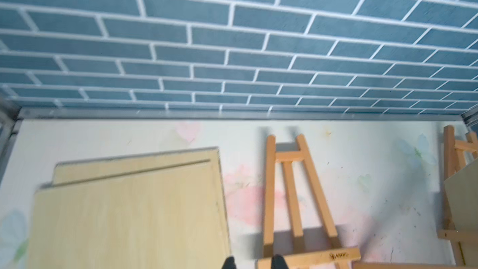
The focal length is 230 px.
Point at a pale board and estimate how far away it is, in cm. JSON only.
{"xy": [129, 244], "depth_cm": 38.1}
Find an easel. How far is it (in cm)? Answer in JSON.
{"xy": [300, 260], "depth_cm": 39.6}
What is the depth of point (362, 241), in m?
0.47
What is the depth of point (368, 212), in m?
0.50
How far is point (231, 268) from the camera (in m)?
0.09
